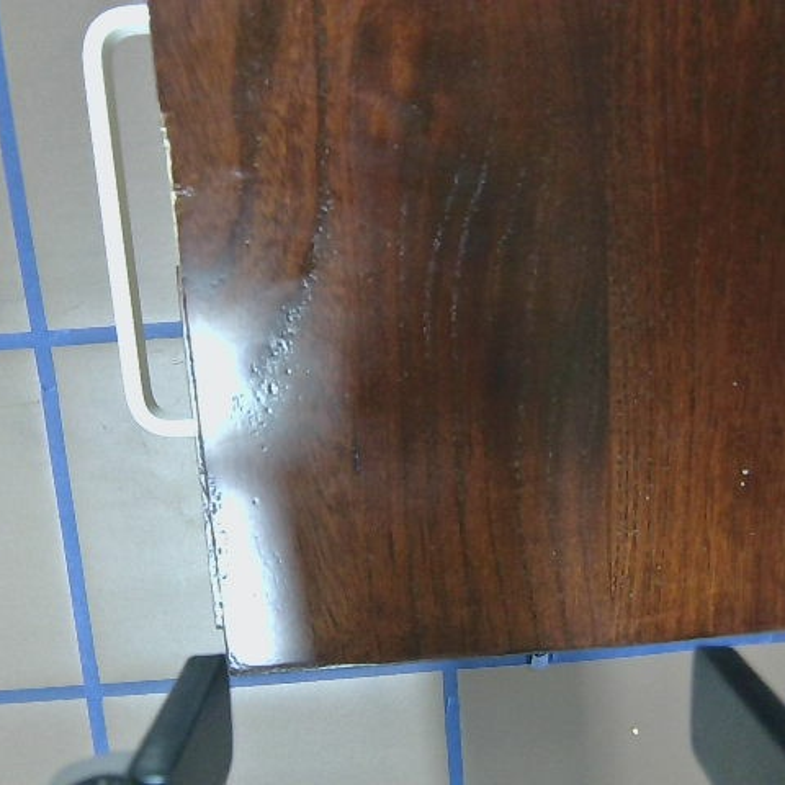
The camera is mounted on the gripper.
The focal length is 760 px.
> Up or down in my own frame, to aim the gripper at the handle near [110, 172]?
It's up in the gripper's frame.
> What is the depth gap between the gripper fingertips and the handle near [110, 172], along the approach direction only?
Around 15.6 cm forward.
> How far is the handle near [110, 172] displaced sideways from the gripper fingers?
Close to 12.8 cm left.
